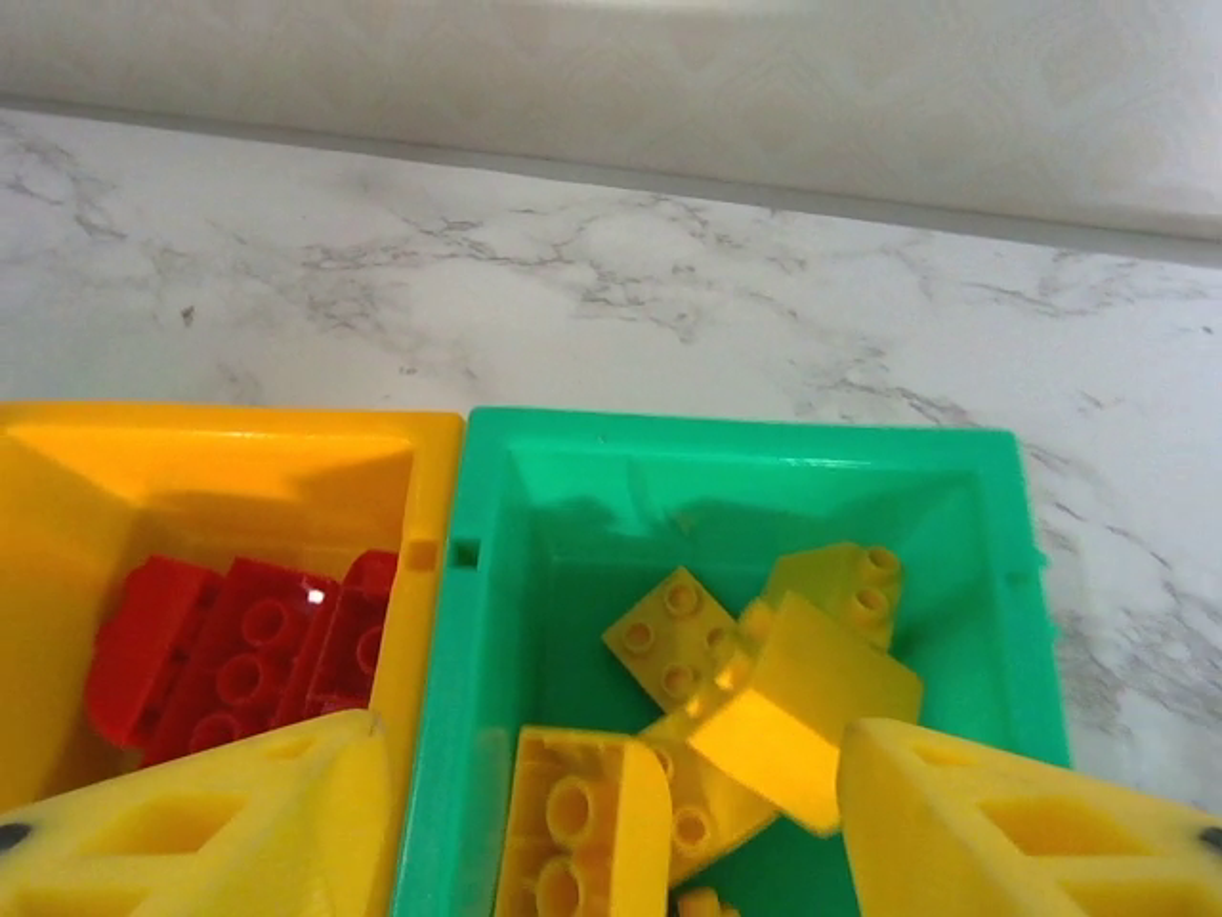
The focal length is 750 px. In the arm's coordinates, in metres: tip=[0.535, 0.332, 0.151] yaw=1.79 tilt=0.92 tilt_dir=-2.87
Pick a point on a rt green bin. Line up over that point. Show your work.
Rt green bin: at (579, 507)
Going straight down, the gripper lands at: (639, 796)
Error right in the picture ≈ -0.016 m
Error up in the picture ≈ 0.068 m
Picture right, in the arm's axes = (cos(yaw), sin(yaw)) = (cos(1.79), sin(1.79)) = (-0.217, 0.976)
Picture up, in the arm's axes = (-sin(yaw), cos(yaw)) = (-0.976, -0.217)
Move = error right × picture right + error up × picture up = -0.016 × (-0.217, 0.976) + 0.068 × (-0.976, -0.217) = (-0.063, -0.030) m
Target = tip + move = (0.535, 0.332) + (-0.063, -0.030) = (0.472, 0.302) m
Length of the move = √((-0.063)² + (-0.030)²) = 0.070 m
Lined up already (within 0.02 m)? 0.070 ≥ 0.02, so no
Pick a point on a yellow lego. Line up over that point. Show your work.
Yellow lego: at (587, 831)
Going straight down, the gripper lands at: (639, 796)
Error right in the picture ≈ -0.011 m
Error up in the picture ≈ -0.007 m
Picture right, in the arm's axes = (cos(yaw), sin(yaw)) = (cos(1.79), sin(1.79)) = (-0.217, 0.976)
Picture up, in the arm's axes = (-sin(yaw), cos(yaw)) = (-0.976, -0.217)
Move = error right × picture right + error up × picture up = -0.011 × (-0.217, 0.976) + (-0.007) × (-0.976, -0.217) = (0.009, -0.009) m
Target = tip + move = (0.535, 0.332) + (0.009, -0.009) = (0.544, 0.323) m
Length of the move = √(0.009² + (-0.009)²) = 0.013 m
Lined up already (within 0.02 m)? 0.013 < 0.02, so yes
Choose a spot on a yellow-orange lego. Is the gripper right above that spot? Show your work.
Yellow-orange lego: at (669, 635)
Going straight down, the gripper lands at: (639, 796)
Error right in the picture ≈ 0.007 m
Error up in the picture ≈ 0.045 m
Picture right, in the arm's axes = (cos(yaw), sin(yaw)) = (cos(1.79), sin(1.79)) = (-0.217, 0.976)
Picture up, in the arm's axes = (-sin(yaw), cos(yaw)) = (-0.976, -0.217)
Move = error right × picture right + error up × picture up = 0.007 × (-0.217, 0.976) + 0.045 × (-0.976, -0.217) = (-0.045, -0.003) m
Target = tip + move = (0.535, 0.332) + (-0.045, -0.003) = (0.490, 0.329) m
Length of the move = √((-0.045)² + (-0.003)²) = 0.045 m
Lined up (within 0.02 m)? 0.045 ≥ 0.02, so no
